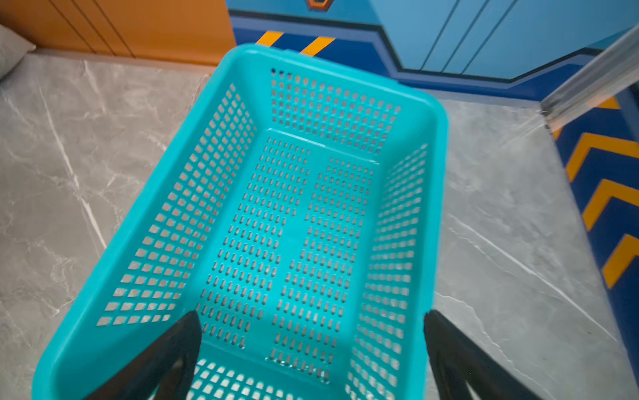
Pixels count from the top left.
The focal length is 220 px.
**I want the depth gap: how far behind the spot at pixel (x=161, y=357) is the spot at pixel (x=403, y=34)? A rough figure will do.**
11 inches

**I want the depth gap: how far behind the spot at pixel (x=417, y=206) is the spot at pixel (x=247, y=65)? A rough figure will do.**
2 inches

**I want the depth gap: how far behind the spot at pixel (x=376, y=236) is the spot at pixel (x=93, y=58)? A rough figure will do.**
4 inches

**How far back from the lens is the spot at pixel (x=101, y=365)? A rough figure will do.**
7 inches

